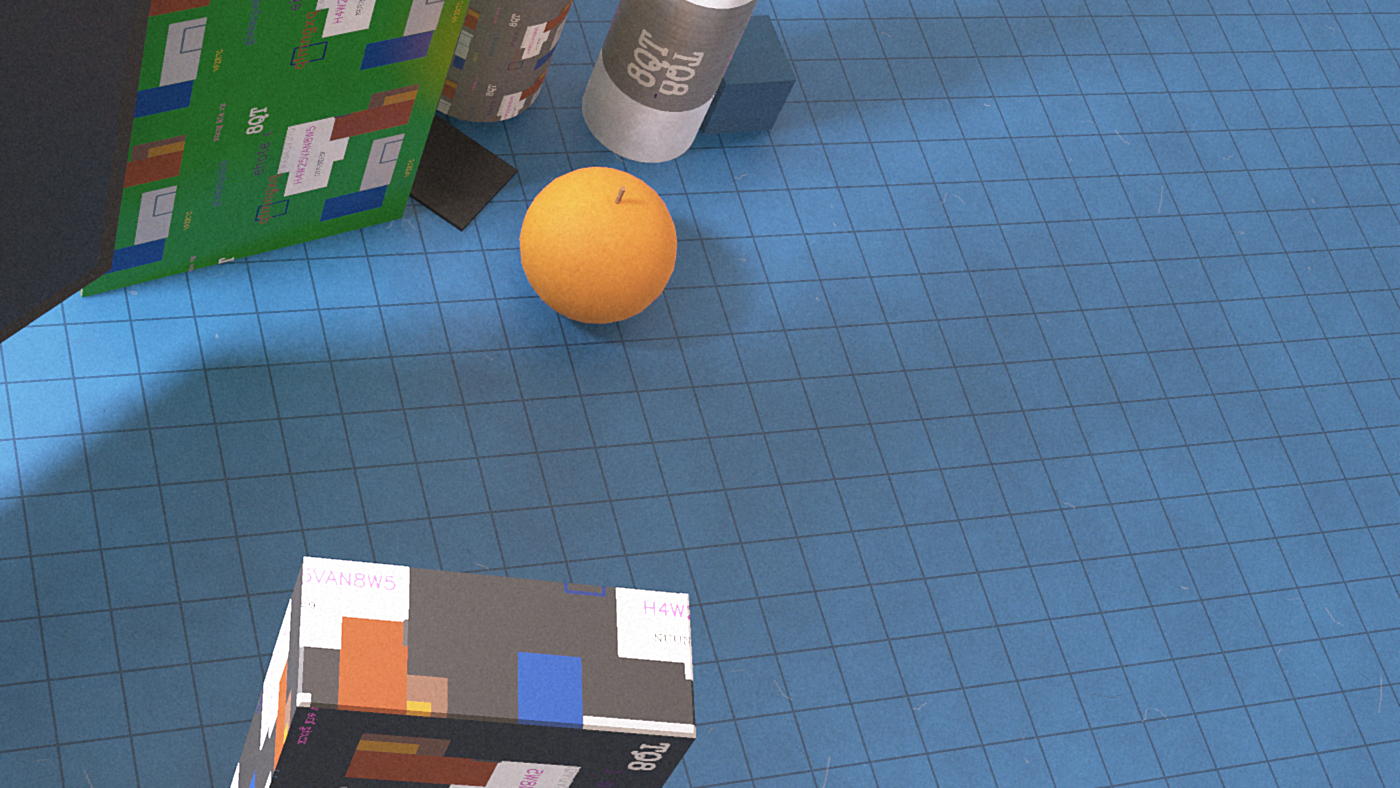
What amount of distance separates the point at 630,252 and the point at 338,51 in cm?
16.5

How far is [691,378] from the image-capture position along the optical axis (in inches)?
42.60

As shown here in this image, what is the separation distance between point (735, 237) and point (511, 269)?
0.12 metres

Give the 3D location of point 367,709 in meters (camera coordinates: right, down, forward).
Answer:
(-0.072, 0.068, 0.497)

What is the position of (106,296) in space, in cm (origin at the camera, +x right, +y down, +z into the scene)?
(-26.1, -4.3, 101.3)

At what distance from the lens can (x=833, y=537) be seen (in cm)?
105.7

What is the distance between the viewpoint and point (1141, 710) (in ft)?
3.46

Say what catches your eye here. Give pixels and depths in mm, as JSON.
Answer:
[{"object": "tile", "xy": [457, 175], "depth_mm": 1104}]

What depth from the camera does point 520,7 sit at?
105.5cm

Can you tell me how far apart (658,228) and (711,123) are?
13.4 centimetres

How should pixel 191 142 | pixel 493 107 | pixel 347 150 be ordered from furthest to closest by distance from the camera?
pixel 493 107, pixel 347 150, pixel 191 142

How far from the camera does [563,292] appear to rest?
1.04 metres

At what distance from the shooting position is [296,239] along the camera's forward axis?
1053 millimetres

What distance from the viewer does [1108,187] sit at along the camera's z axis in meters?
1.23

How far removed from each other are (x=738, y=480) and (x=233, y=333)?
0.777 ft

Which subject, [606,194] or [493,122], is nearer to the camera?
[606,194]

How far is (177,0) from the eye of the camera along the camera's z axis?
0.87 m

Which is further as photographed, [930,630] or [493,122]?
[493,122]
